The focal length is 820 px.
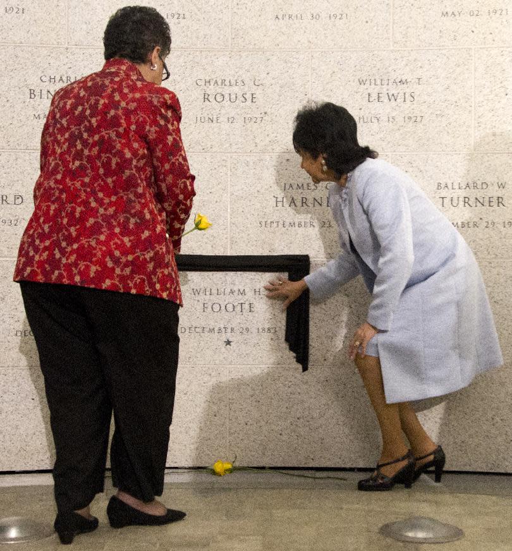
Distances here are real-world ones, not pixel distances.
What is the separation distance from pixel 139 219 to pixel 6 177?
4.45 feet

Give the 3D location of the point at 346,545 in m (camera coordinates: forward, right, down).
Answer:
(2.54, 0.28, 0.83)

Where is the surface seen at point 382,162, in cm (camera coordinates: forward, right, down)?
(320, 49, -44)

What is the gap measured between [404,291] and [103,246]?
1.28 metres

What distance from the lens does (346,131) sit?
3193 millimetres

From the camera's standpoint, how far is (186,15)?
3582 mm

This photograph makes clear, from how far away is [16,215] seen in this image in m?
3.58

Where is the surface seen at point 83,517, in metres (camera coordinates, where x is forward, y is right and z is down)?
(2.63, -0.55, 0.77)

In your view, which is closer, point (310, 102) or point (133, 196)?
point (133, 196)

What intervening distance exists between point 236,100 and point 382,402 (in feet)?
4.69

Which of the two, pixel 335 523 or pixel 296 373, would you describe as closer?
pixel 335 523

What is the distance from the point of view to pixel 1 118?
3.56 m

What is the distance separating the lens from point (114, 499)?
2.73m

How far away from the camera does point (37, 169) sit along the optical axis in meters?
3.58

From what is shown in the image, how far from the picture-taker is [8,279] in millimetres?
3562

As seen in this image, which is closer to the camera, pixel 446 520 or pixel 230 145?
pixel 446 520

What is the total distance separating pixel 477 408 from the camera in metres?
3.53

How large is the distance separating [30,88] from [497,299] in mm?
2206

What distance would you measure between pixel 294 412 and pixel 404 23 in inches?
68.7

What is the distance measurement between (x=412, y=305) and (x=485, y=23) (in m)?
1.31

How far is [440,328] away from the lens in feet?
10.3
